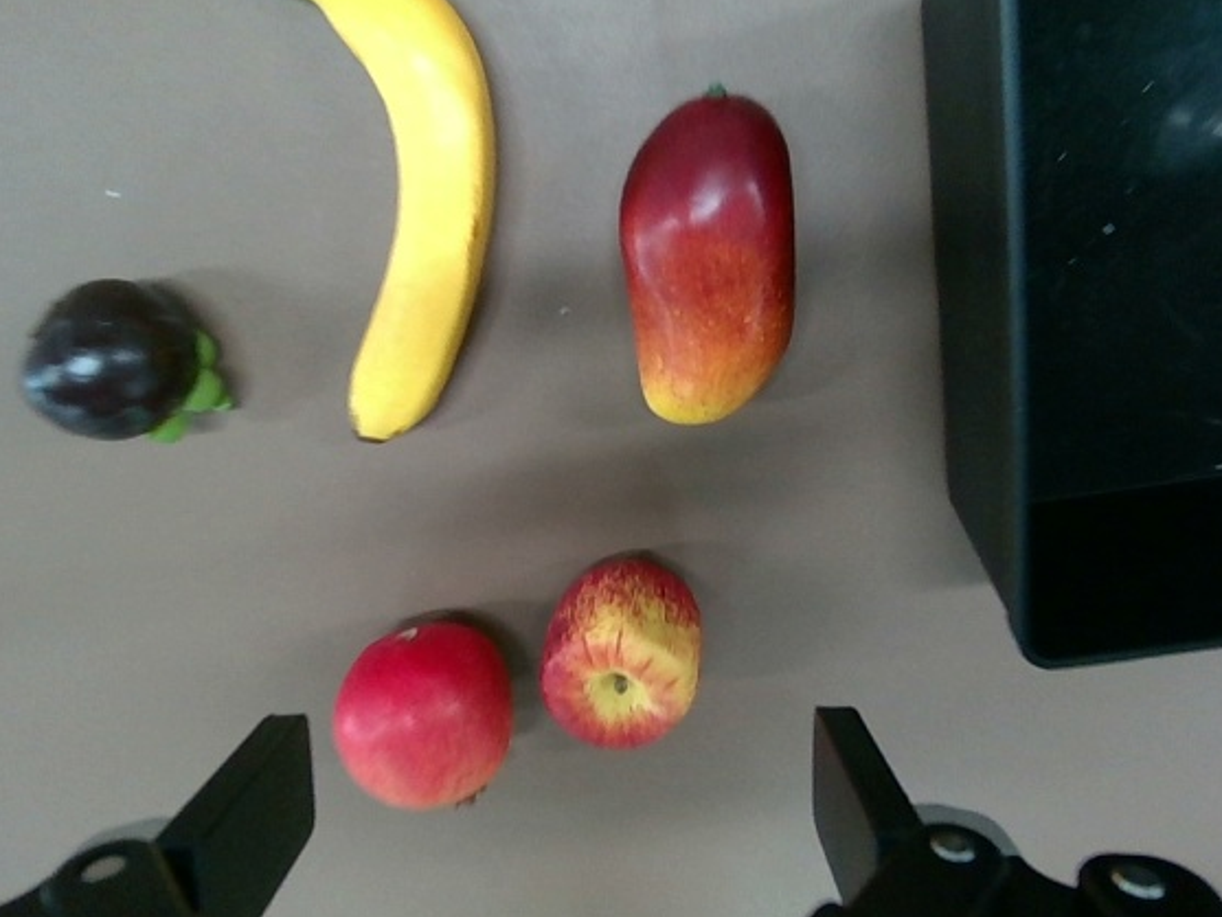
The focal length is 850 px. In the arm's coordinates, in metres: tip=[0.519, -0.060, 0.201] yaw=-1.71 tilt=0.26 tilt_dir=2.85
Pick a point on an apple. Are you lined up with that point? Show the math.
Apple: pixel (619, 650)
Where the gripper would land: (615, 386)
Gap right in the picture ≈ 0.002 m
Gap up in the picture ≈ -0.089 m
Picture right, in the arm's axes = (cos(yaw), sin(yaw)) = (cos(-1.71), sin(-1.71)) = (-0.139, -0.990)
Picture up, in the arm's axes = (-sin(yaw), cos(yaw)) = (0.990, -0.139)
Move = gap right × picture right + gap up × picture up = 0.002 × (-0.139, -0.990) + (-0.089) × (0.990, -0.139) = (-0.088, 0.010) m
Target = tip + move = (0.519, -0.060) + (-0.088, 0.010) = (0.431, -0.050) m
Length of the move = √((-0.088)² + 0.010²) = 0.089 m
Lined up (within 0.02 m)? 0.089 ≥ 0.02, so no
